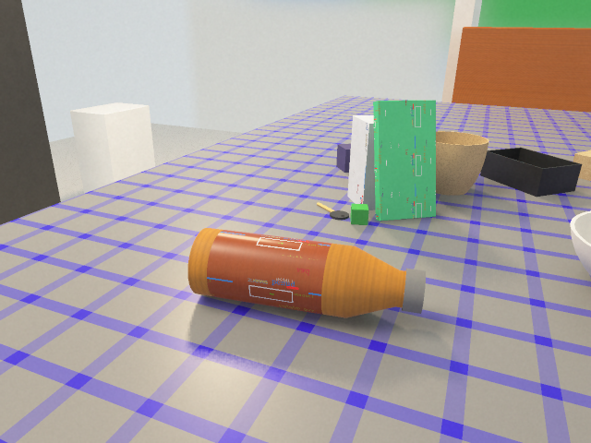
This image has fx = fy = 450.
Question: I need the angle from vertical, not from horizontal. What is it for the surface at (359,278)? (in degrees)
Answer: 35°.

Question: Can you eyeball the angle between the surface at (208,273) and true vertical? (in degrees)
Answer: 10°.

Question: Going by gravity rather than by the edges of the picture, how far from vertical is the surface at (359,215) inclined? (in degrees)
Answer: 0°.

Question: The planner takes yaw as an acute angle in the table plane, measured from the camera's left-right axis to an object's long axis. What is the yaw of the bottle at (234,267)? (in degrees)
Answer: 14°.

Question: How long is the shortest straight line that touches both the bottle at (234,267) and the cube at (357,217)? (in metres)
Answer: 0.142 m.

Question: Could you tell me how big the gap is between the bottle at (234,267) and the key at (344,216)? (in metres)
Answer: 0.153 m.

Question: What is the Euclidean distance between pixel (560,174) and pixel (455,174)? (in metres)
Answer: 0.150 m.

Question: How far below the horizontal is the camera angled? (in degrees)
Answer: 23°.

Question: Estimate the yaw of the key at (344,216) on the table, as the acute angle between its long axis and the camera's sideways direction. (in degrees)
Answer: 50°.

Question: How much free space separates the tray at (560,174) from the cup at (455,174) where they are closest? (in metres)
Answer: 0.050 m.

